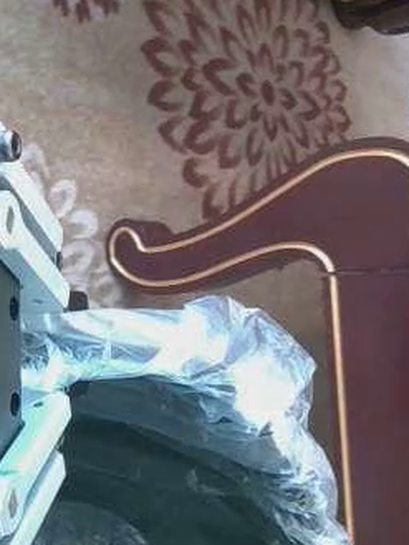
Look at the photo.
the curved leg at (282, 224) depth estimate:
67 cm
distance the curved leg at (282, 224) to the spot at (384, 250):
12 cm
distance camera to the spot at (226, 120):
105 cm
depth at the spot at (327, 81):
131 cm
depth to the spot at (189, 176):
97 cm
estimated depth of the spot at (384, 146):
59 cm
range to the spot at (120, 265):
82 cm
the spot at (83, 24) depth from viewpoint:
84 cm
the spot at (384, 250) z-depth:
59 cm
